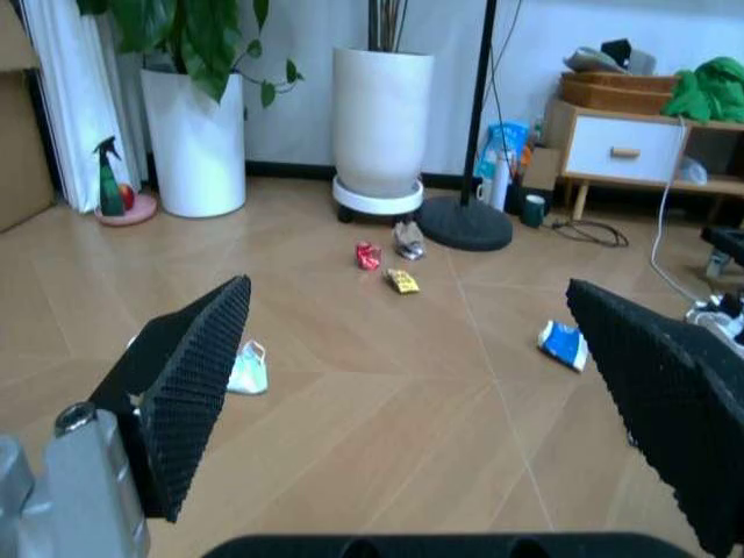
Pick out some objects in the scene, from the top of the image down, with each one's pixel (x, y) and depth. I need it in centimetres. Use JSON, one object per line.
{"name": "brown tray", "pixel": [664, 84], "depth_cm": 158.9}
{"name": "green cloth", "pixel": [715, 91], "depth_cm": 162.3}
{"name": "brown tray", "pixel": [598, 97], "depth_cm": 159.4}
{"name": "white plant pot", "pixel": [381, 100], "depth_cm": 136.7}
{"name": "blue and white packet", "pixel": [515, 134], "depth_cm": 181.4}
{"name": "white plant pot", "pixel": [198, 142], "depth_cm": 141.5}
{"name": "wooden cabinet", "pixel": [598, 148], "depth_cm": 164.5}
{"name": "green spray bottle", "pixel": [112, 204], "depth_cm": 139.8}
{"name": "dark green cup", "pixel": [534, 206], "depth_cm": 165.8}
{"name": "black round lamp base", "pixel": [476, 226], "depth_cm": 154.5}
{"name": "silver crumpled wrapper", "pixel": [408, 240], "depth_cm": 135.5}
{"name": "red crumpled can", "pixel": [367, 255], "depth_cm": 128.7}
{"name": "yellow snack packet", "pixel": [403, 283], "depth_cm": 118.9}
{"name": "blue and white packet", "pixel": [566, 344], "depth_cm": 97.4}

